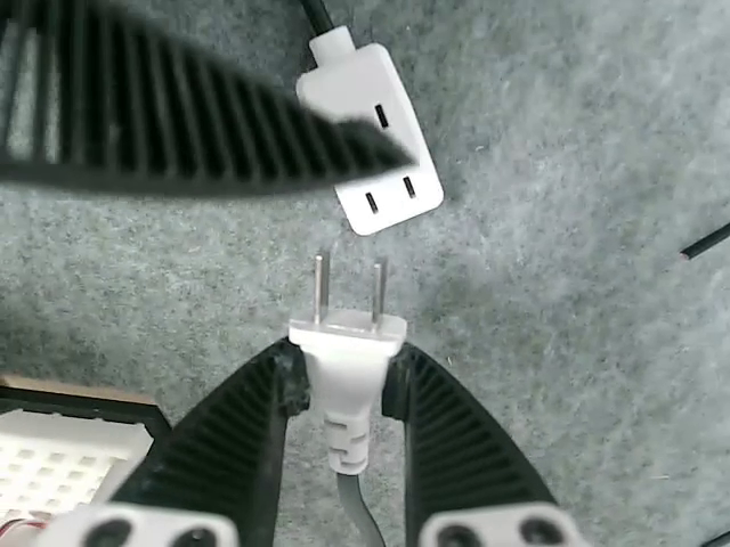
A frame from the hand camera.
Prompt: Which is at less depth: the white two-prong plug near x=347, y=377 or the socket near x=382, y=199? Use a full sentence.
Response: Between the white two-prong plug near x=347, y=377 and the socket near x=382, y=199, the one closer to the camera is the white two-prong plug.

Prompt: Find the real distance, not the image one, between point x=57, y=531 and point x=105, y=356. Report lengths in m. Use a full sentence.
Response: The real-world distance between point x=57, y=531 and point x=105, y=356 is approximately 0.132 m.

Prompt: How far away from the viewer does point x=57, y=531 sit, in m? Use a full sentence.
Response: Point x=57, y=531 is at a depth of 0.070 m.

